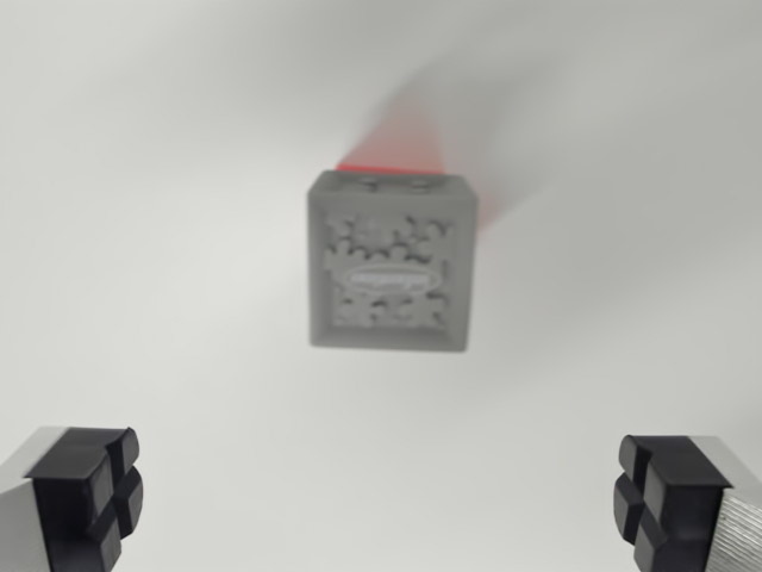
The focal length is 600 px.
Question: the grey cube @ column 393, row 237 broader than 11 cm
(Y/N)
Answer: N

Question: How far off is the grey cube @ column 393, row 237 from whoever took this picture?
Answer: About 20 cm

